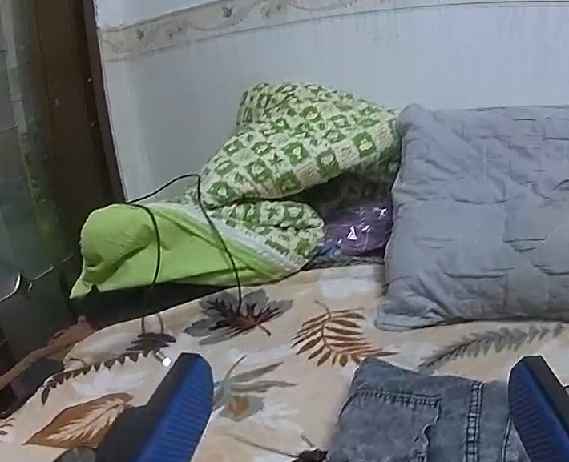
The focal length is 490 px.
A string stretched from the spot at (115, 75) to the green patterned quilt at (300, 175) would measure seventy-eight centimetres.
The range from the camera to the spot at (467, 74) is one hundred centimetres.
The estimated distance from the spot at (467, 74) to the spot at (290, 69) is forty-three centimetres.
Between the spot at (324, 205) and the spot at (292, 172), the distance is sixteen centimetres.
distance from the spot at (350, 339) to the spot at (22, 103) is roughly ninety-seven centimetres
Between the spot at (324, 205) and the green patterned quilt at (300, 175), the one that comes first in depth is the green patterned quilt at (300, 175).
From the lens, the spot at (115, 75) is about one hundred thirty-two centimetres away.
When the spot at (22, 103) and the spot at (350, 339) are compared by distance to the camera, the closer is the spot at (350, 339).
